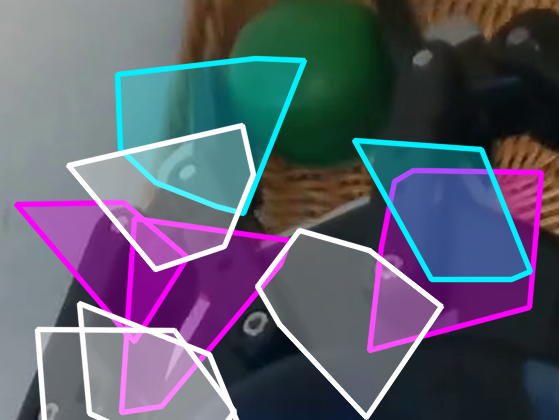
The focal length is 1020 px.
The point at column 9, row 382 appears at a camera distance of 20.7 inches.
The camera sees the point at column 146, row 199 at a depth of 16.7 inches.
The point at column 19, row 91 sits 15.7 inches from the camera.
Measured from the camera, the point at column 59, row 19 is 14.8 inches away.
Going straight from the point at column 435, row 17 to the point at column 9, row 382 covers 11.8 inches.
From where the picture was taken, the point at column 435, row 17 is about 14.3 inches away.
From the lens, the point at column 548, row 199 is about 16.5 inches away.
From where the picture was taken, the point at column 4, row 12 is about 14.7 inches away.
